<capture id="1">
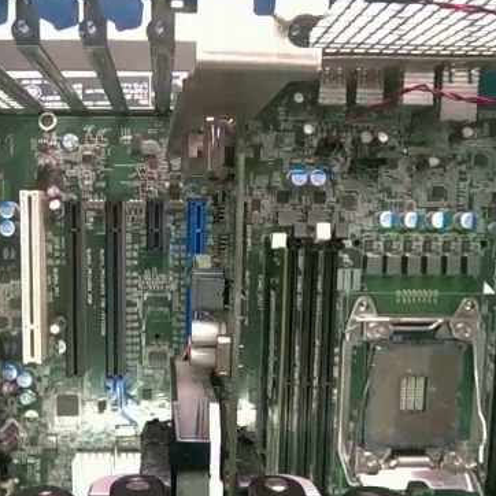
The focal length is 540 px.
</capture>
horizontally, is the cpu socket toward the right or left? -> right
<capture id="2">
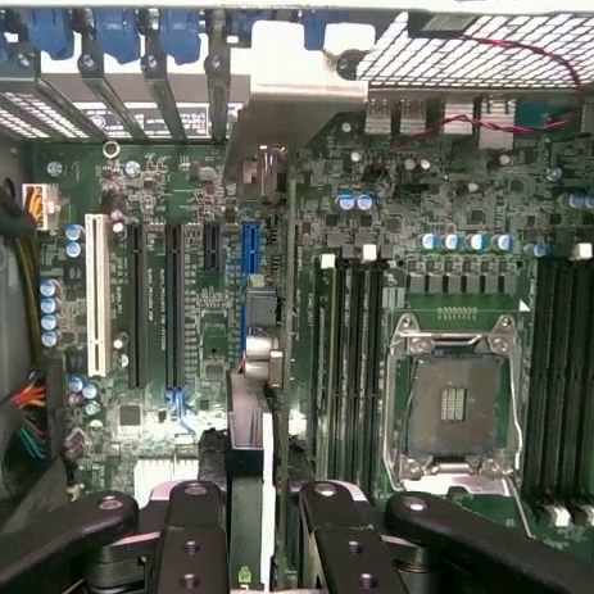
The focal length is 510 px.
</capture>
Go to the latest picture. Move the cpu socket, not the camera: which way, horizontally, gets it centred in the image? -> left
